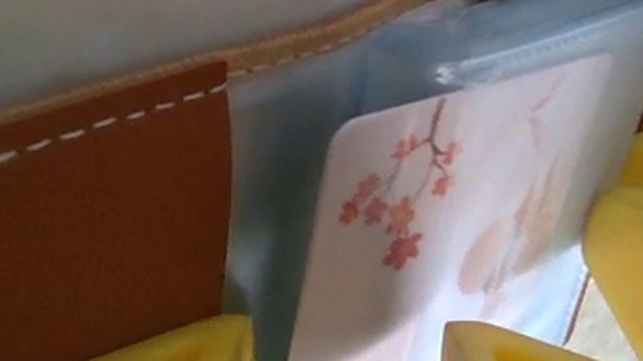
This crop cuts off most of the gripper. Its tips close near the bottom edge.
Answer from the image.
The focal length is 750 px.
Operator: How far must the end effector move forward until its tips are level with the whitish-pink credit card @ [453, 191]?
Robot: 1.1 centimeters.
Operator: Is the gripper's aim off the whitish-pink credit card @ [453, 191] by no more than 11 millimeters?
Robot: No.
